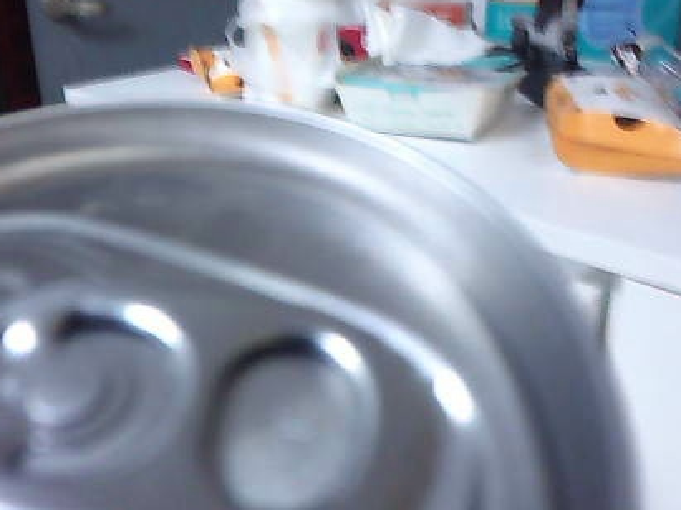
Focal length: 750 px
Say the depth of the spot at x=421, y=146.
23.8 in

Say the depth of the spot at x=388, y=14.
34.7 in

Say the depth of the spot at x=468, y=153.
23.1 in

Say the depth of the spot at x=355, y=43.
34.5 in

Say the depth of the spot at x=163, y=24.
56.4 in

